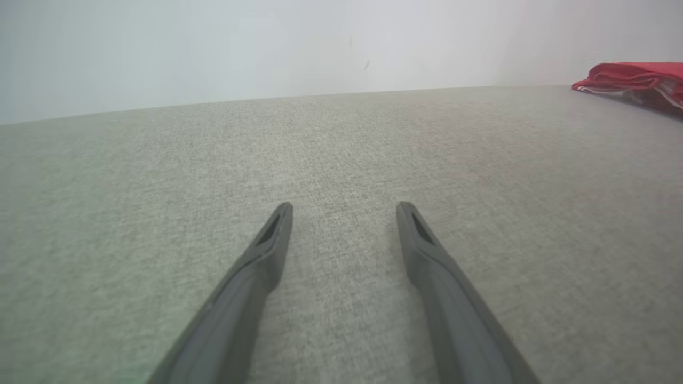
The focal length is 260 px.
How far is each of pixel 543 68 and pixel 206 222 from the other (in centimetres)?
80.1

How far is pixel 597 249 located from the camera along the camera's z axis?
0.107 meters

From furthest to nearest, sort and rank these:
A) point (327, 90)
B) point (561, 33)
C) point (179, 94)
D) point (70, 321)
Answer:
point (561, 33)
point (327, 90)
point (179, 94)
point (70, 321)

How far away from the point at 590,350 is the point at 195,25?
495mm

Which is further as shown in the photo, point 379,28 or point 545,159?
point 379,28

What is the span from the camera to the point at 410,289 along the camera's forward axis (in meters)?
0.088

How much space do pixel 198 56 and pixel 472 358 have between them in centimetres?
47.3

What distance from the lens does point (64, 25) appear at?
0.302 metres

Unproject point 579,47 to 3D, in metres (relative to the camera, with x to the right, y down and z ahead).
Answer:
(0.579, -0.381, 0.597)

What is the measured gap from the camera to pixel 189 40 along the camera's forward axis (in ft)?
1.178

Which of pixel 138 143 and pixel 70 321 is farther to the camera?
pixel 138 143

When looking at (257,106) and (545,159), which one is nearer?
(545,159)

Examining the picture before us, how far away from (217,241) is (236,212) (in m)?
0.017

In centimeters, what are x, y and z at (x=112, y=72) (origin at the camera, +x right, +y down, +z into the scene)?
(-32.6, -18.5, 34.9)

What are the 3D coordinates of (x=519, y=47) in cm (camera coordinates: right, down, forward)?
(38.7, -34.0, 54.5)

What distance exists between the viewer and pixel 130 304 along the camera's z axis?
3.15 inches

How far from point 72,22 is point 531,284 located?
1.756 feet

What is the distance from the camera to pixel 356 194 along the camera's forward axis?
12.5 centimetres

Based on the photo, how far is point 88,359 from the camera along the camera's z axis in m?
0.068

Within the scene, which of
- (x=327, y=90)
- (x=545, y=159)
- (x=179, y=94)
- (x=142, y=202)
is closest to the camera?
(x=142, y=202)

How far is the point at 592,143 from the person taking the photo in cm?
19.5

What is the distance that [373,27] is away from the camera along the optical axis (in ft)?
1.414

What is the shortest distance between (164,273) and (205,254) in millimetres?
14
